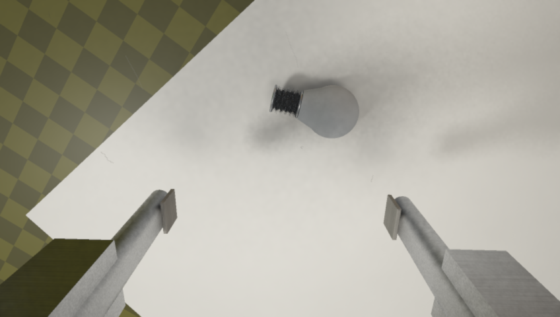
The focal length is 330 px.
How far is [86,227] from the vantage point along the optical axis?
24.3 cm

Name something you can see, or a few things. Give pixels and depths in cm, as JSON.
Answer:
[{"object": "bulb", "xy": [319, 109], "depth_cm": 17.9}]

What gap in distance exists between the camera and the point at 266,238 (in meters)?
0.24

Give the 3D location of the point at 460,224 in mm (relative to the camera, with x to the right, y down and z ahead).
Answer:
(127, 47, 228)

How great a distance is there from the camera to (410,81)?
0.20 meters

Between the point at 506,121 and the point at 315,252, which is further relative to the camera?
the point at 315,252

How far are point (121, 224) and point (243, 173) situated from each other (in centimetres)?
10.1

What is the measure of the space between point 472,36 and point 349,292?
0.19 metres

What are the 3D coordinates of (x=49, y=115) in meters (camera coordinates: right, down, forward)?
(-0.155, -0.029, 0.218)

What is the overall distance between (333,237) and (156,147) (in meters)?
0.14

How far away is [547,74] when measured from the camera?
0.639ft

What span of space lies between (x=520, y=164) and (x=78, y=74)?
0.960 feet

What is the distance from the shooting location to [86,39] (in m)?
0.20

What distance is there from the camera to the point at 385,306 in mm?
253

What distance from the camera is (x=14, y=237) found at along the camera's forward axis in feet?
0.82

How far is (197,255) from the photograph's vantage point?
9.70 inches
